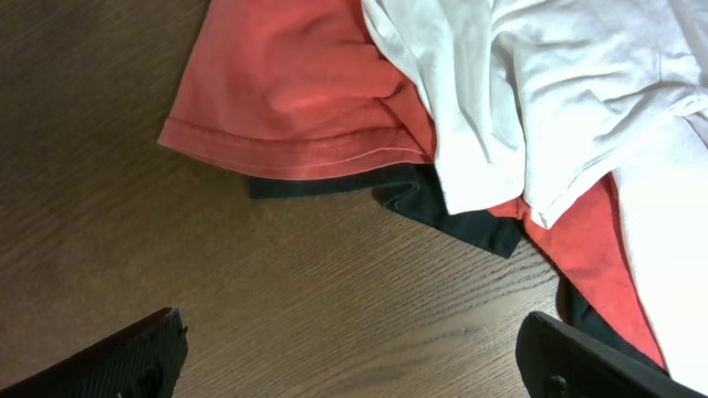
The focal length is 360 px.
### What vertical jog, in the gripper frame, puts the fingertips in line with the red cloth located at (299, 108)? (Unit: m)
You'd move 0.034 m up.

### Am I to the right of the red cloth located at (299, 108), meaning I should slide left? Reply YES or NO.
YES.

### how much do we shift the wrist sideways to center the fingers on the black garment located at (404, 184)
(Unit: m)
That's 0.028 m right.

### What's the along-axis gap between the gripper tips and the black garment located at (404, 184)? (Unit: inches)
4.1 in forward.

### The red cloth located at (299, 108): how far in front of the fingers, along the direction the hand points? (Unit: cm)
Around 12.6 cm forward.

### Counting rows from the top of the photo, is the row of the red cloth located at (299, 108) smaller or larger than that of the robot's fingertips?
The row number is smaller for the red cloth located at (299, 108).

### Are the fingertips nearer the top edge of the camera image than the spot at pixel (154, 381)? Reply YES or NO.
YES.

